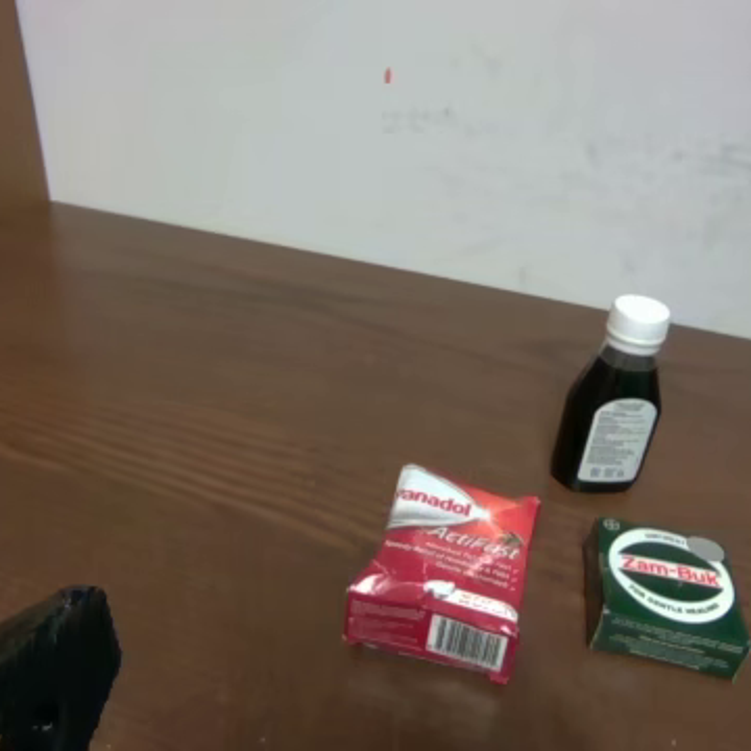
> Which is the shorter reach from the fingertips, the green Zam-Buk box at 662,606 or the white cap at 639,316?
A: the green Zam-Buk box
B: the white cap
A
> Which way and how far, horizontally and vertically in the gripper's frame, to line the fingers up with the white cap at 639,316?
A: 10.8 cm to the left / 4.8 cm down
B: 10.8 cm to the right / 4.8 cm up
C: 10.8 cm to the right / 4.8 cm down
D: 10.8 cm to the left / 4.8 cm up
C
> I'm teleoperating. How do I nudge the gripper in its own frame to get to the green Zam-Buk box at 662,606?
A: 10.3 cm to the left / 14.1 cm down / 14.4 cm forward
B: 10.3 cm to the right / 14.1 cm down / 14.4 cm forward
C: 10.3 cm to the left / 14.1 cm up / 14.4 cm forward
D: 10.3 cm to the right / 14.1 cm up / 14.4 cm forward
B
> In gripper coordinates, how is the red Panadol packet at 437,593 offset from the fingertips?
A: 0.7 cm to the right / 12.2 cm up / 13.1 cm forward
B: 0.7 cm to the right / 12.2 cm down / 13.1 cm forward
B
